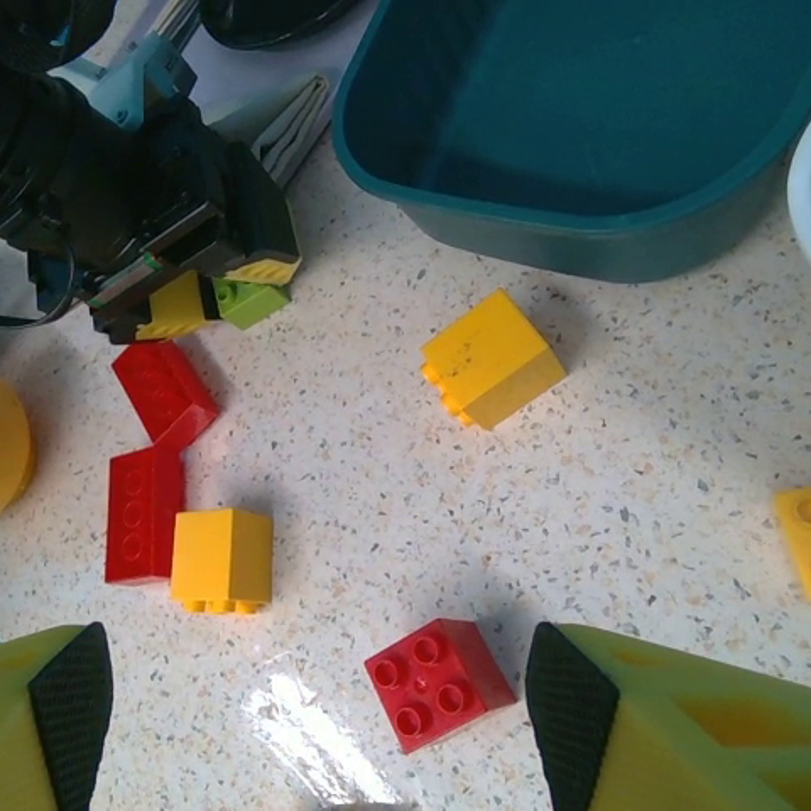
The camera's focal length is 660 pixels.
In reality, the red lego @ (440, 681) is thirty-one millimetres wide.
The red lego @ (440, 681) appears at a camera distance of two hundred ten millimetres.
